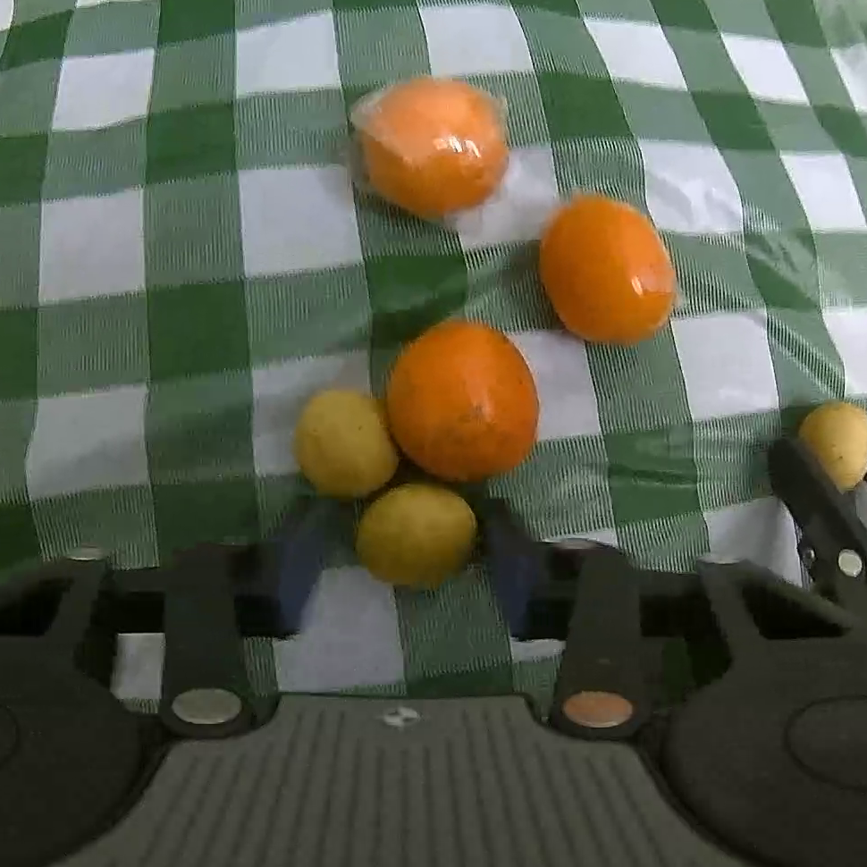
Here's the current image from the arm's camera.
Of the small yellow fruit located at (x=347, y=455) and the orange located at (x=461, y=398), which is smaller once you account for perspective?
=> small yellow fruit
Should the orange located at (x=461, y=398) go down or up in the frame in order to reach the green-and-white checked cloth located at (x=45, y=253)?
=> up
Toward the small yellow fruit located at (x=347, y=455): must the green-and-white checked cloth located at (x=45, y=253) shift left or right in the frame?
=> right
